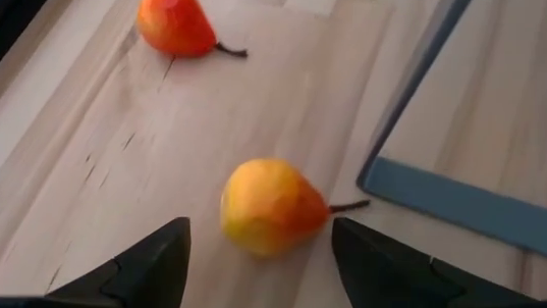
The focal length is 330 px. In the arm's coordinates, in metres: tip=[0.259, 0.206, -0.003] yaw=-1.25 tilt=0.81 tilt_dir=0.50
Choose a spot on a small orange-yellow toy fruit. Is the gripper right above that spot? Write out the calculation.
Small orange-yellow toy fruit: pixel (275, 210)
Where the gripper would land: (264, 234)
Gap right in the image ~ 0.005 m
Gap up in the image ~ 0.003 m
Image right, in the arm's axes = (cos(yaw), sin(yaw)) = (cos(-1.25), sin(-1.25)) = (0.315, -0.949)
Image up, in the arm's axes = (-sin(yaw), cos(yaw)) = (0.949, 0.315)
Move = gap right * image right + gap up * image up = 0.005 * (0.315, -0.949) + 0.003 * (0.949, 0.315) = (0.004, -0.004) m
New position = tip + move = (0.259, 0.206) + (0.004, -0.004) = (0.263, 0.202) m
Distance to move = sqrt(0.004**2 + (-0.004)**2) = 0.006 m
Lined up (within 0.02 m)? 0.006 < 0.02, so yes
